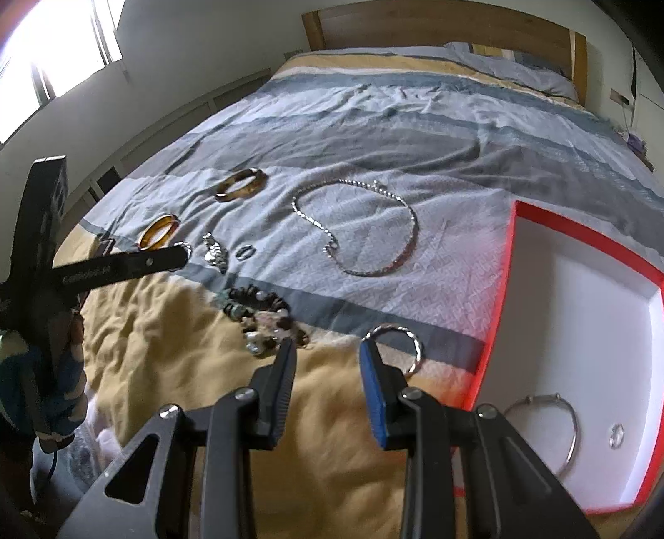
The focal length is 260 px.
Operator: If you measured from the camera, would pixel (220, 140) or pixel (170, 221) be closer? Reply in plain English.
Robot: Pixel (170, 221), I think.
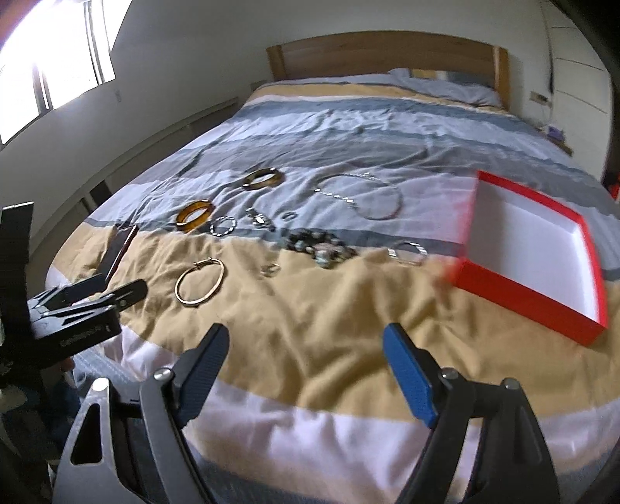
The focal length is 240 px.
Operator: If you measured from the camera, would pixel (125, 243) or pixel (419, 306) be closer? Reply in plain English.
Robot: Pixel (419, 306), I think.
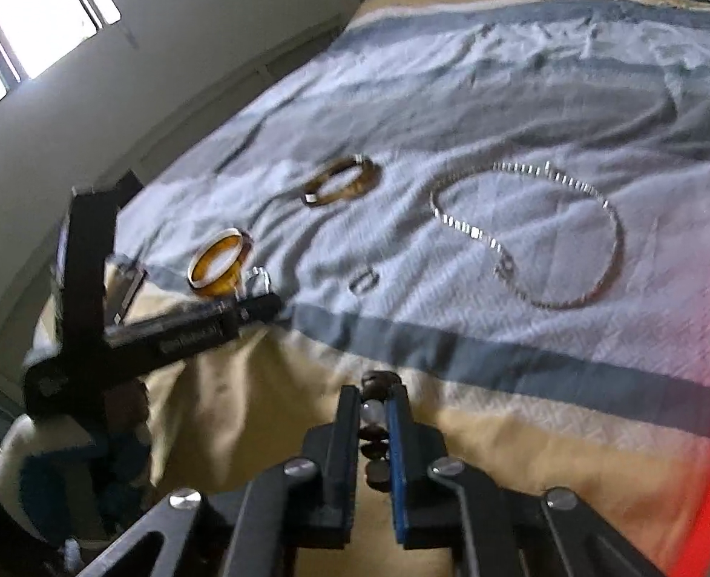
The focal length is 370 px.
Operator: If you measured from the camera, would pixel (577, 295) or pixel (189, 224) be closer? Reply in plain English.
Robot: Pixel (577, 295), I think.
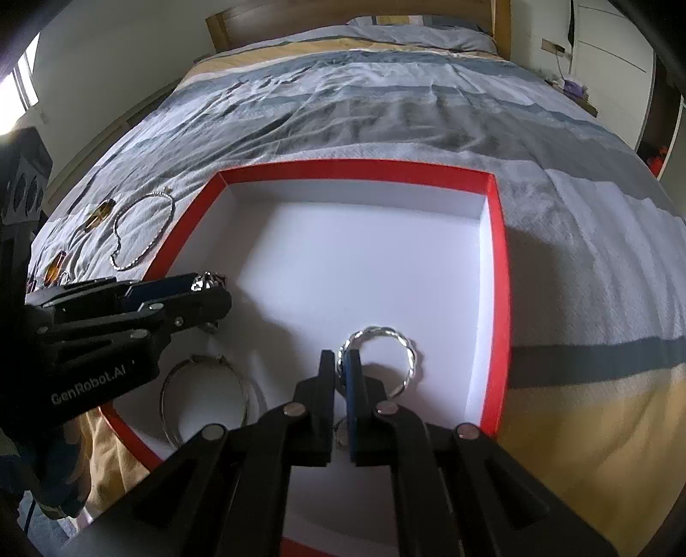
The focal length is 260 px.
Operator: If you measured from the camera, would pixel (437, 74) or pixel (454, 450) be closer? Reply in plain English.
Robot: Pixel (454, 450), I think.
